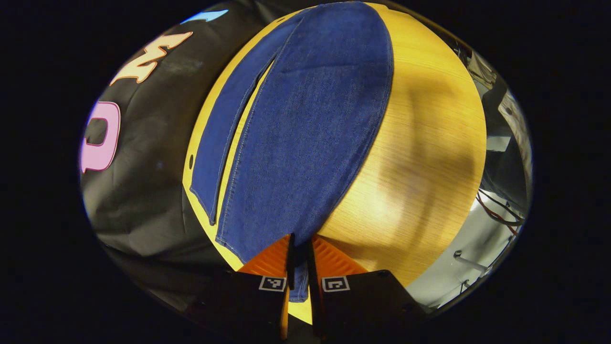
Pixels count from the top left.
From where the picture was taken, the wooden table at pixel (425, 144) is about 8 cm away.
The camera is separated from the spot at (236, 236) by 20 cm.
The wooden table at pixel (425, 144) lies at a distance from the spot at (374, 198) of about 6 cm.
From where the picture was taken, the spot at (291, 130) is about 15 cm away.
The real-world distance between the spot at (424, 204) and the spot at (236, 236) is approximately 24 cm.
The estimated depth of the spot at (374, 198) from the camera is 10 cm.
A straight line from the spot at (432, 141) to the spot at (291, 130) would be 13 cm long.
